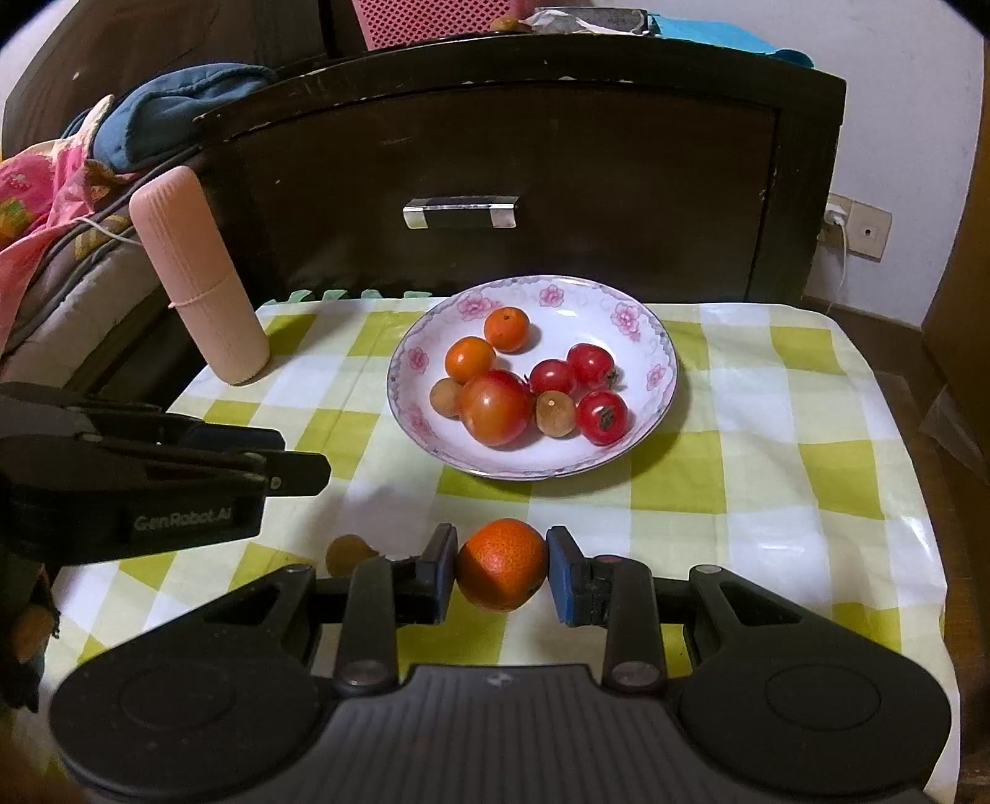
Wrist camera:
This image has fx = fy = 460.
Operator: To touch the metal handle, would the camera have to travel farther than the orange at <503, 562> is from it?
Robot: yes
Operator: If the metal handle started tipping sideways toward the ribbed pink cylinder at <170, 210>, which side of the metal handle, right or left as the camera sees it, would need a brace?
Robot: left
